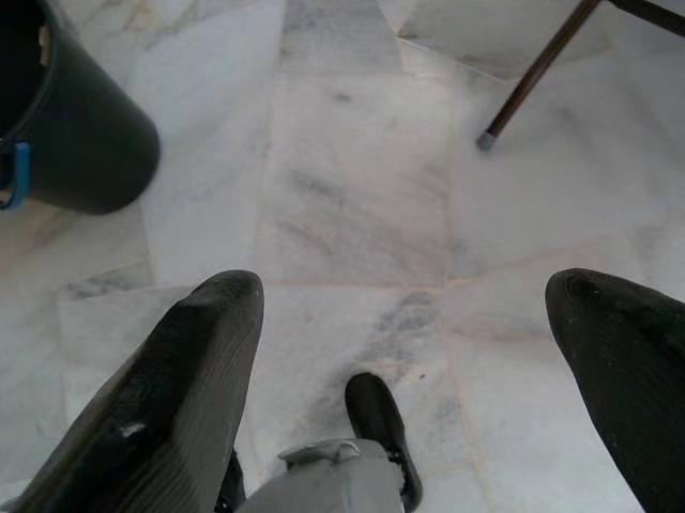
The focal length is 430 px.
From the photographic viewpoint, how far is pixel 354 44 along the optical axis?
0.794 meters

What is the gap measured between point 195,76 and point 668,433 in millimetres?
928

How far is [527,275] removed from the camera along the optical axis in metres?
0.665

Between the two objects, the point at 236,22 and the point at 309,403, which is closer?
the point at 309,403

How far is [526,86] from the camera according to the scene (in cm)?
63.7

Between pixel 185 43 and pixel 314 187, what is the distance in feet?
1.379

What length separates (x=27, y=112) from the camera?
20.96 inches

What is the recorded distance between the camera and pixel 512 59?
0.740m

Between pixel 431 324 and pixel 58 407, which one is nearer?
pixel 431 324

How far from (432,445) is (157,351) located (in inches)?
25.62

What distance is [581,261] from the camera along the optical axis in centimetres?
66.2

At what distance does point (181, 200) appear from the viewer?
2.637ft

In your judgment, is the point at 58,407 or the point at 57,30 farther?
the point at 58,407

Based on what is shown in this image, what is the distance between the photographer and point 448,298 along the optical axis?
671 millimetres

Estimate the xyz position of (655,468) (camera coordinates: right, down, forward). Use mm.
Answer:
(51, 35, 69)

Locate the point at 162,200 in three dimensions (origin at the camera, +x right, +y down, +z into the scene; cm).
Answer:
(-32.4, -9.4, 81.5)

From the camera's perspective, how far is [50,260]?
84.7cm

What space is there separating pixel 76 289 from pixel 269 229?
393mm

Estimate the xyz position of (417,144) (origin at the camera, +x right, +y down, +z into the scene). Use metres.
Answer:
(0.139, -0.179, 0.735)

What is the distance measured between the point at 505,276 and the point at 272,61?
0.571 meters

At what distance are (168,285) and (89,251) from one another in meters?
0.192

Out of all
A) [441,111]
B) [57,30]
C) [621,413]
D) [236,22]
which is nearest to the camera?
[621,413]

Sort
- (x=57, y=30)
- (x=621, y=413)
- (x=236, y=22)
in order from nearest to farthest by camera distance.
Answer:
(x=621, y=413) < (x=57, y=30) < (x=236, y=22)
